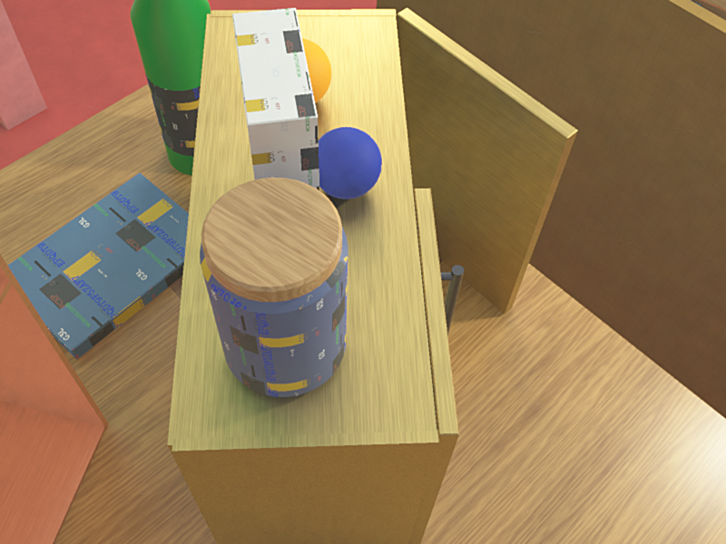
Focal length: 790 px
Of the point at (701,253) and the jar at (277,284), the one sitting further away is the point at (701,253).
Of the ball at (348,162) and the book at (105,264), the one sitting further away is the book.
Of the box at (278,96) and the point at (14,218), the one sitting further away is the point at (14,218).
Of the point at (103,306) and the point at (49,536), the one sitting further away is the point at (103,306).
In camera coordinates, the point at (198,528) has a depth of 32 in.
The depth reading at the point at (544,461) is 34 in.
